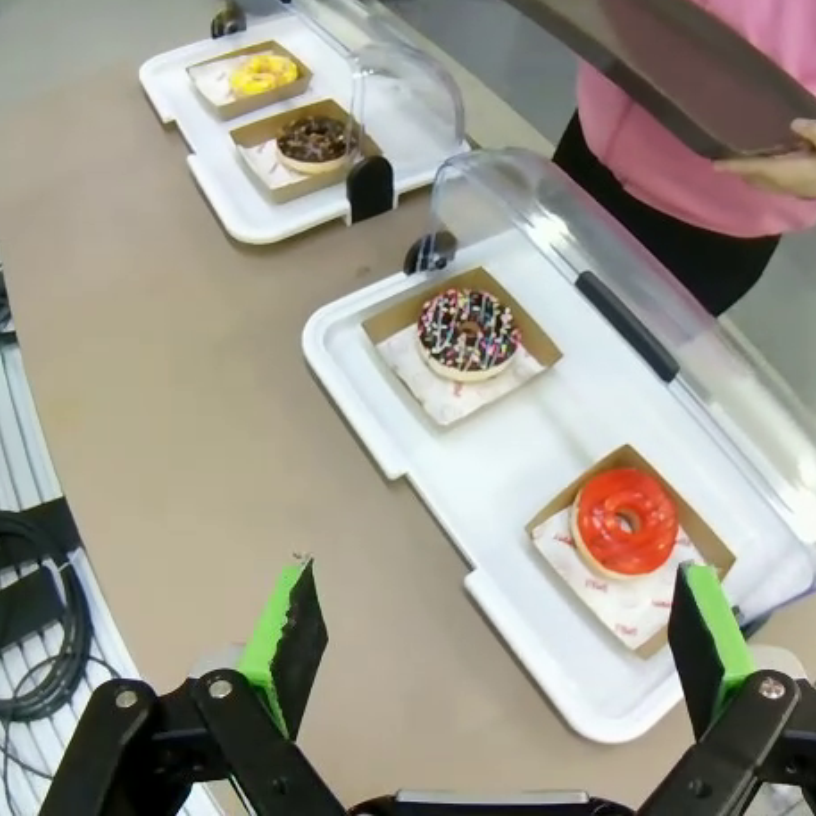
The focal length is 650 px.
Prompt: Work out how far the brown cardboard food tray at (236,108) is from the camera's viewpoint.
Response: 73.8 cm.

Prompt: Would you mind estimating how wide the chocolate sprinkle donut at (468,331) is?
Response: 9.2 cm.

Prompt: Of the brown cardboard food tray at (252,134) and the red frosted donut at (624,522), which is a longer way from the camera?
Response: The brown cardboard food tray.

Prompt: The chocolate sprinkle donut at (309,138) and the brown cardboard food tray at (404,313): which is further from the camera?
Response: The chocolate sprinkle donut.

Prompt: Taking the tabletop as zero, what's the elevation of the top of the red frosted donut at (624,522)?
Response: 4.8 cm.

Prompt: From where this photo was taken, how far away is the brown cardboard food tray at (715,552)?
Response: 52.7 cm.

